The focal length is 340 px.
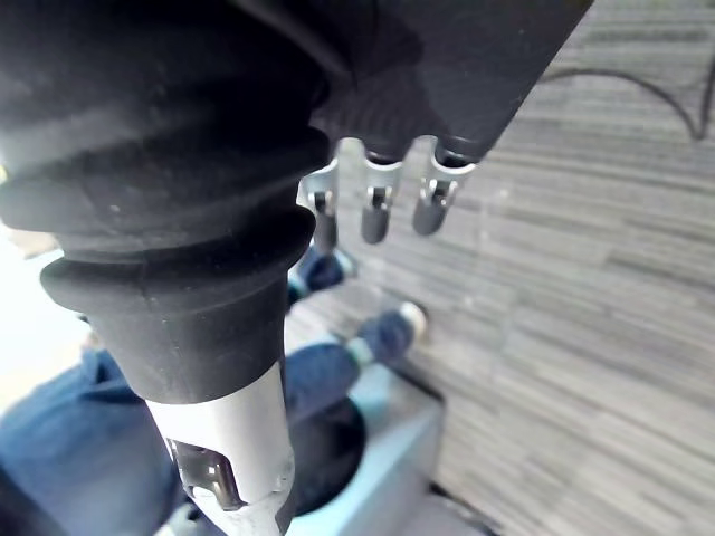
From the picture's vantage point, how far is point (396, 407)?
1.024 meters

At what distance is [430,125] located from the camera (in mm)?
90

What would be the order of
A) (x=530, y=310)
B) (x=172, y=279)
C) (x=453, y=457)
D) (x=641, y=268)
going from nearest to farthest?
(x=172, y=279) → (x=641, y=268) → (x=530, y=310) → (x=453, y=457)

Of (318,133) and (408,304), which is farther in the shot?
(408,304)

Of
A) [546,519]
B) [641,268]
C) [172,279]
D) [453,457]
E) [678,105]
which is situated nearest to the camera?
[172,279]

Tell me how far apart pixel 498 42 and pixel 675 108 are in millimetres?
557

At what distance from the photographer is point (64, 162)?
44 mm

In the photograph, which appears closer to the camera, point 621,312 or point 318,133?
point 318,133

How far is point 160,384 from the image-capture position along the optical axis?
0.200ft

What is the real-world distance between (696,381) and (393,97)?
0.728m

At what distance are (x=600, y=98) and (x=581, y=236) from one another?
0.211 metres

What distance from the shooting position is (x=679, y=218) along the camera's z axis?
462 millimetres

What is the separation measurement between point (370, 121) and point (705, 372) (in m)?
0.716

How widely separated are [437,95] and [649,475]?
909 millimetres

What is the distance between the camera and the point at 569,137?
51.3 cm

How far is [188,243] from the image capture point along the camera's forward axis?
0.052m

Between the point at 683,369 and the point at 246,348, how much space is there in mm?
736

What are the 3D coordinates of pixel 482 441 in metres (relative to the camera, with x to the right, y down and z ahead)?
(0.379, 0.447, 0.949)

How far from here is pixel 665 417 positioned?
1.896 feet

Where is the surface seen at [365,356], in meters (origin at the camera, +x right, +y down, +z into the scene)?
(0.047, 0.197, 0.903)

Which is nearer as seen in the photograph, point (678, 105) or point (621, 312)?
point (678, 105)

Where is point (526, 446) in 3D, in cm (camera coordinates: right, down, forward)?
(44.9, 40.7, 84.0)

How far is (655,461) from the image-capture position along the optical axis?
2.046ft
